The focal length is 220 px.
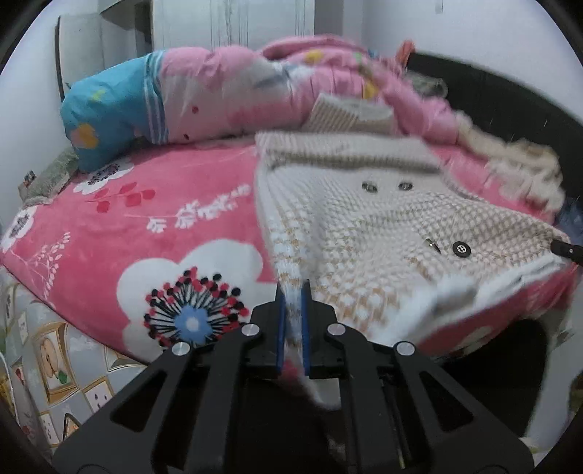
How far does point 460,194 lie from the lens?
0.344 m

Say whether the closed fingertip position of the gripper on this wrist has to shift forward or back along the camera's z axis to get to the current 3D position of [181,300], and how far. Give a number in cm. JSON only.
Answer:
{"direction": "forward", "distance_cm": 9.7}

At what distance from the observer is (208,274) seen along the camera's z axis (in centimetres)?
25.4

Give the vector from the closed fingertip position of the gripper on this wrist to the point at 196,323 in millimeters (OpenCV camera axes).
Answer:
(-105, 62, 87)

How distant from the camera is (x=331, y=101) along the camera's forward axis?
0.493 metres

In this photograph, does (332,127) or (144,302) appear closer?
(144,302)

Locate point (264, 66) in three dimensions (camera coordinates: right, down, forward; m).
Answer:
(-0.072, -0.423, 0.447)

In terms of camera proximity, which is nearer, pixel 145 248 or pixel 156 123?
pixel 145 248

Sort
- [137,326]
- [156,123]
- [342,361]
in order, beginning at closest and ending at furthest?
[342,361] → [137,326] → [156,123]

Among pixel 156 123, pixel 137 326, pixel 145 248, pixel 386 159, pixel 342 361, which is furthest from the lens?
pixel 156 123

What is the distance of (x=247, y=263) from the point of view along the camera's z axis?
26.7 centimetres

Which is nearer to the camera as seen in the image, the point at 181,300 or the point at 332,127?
the point at 181,300

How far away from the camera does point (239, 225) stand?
0.315m

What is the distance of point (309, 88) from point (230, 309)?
0.551 m

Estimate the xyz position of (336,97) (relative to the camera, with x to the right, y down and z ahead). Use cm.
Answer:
(11.3, -35.6, 50.1)

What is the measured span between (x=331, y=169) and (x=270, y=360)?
368 millimetres

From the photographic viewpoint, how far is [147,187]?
0.401 metres

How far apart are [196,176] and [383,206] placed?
35.5 cm

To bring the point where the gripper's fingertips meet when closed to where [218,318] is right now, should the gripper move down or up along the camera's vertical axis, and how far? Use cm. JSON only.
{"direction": "down", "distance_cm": 5.6}

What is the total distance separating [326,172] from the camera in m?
0.375

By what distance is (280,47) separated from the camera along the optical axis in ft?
1.935

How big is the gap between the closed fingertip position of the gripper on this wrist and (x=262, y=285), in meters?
0.126

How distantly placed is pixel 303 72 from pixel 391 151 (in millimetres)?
332

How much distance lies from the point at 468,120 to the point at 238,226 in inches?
44.84

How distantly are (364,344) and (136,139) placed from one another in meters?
0.799

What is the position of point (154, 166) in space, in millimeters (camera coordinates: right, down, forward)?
(-359, -177, 486)

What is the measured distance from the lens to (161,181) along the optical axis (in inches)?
16.25
